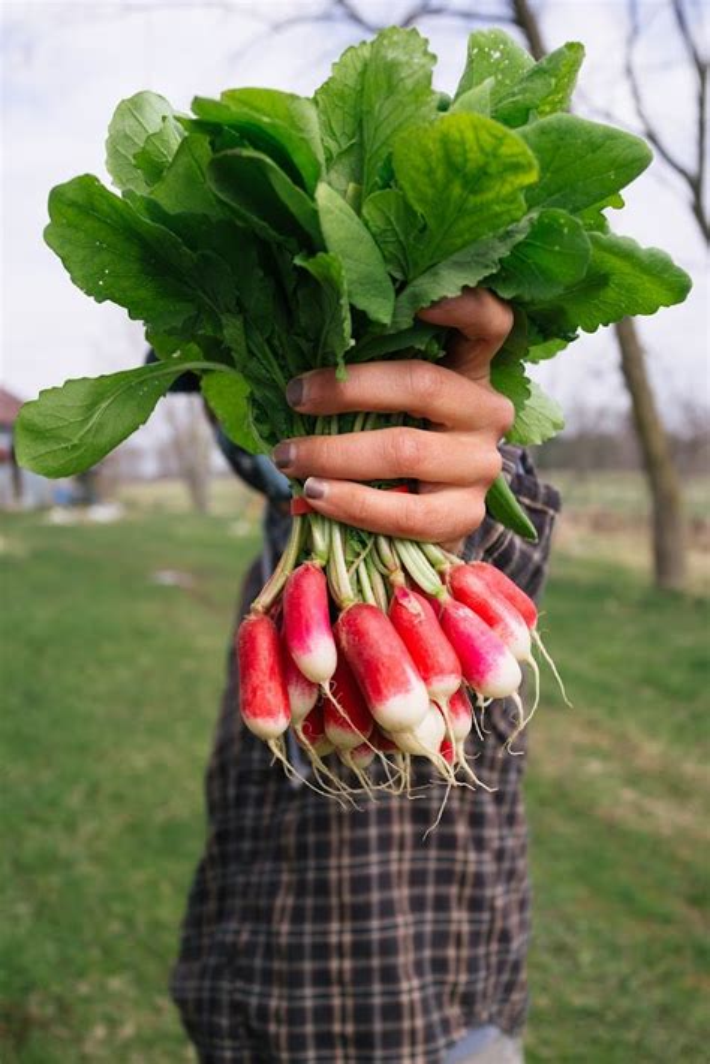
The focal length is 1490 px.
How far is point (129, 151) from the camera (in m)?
0.59
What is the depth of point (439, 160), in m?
0.54
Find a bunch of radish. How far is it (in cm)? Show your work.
Location: (381, 654)
Opposite edges: (240, 663), (542, 648)
Size in the image = √((542 − 240)² + (663 − 648)²) = 302 px
True size ≈ 12.0 cm
Distance = focal length × true size / size in the image = 1490 × 12.0 / 302 = 59.2 cm
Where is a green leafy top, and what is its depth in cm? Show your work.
Location: (346, 237)
Opposite edges: (23, 410), (646, 159)
Size in the image = √((646 − 23)² + (410 − 159)²) = 672 px
True size ≈ 25.6 cm
Distance = focal length × true size / size in the image = 1490 × 25.6 / 672 = 56.8 cm
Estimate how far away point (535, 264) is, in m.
0.56
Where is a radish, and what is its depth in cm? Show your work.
Location: (496, 617)
Opposite edges: (457, 566), (538, 701)
Size in the image = √((538 − 457)² + (701 − 566)²) = 157 px
True size ≈ 6.4 cm
Distance = focal length × true size / size in the image = 1490 × 6.4 / 157 = 60.7 cm
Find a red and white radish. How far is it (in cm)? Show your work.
Location: (517, 603)
Opposite edges: (481, 561), (571, 704)
Size in the image = √((571 − 481)² + (704 − 561)²) = 169 px
True size ≈ 7.0 cm
Distance = focal length × true size / size in the image = 1490 × 7.0 / 169 = 61.7 cm
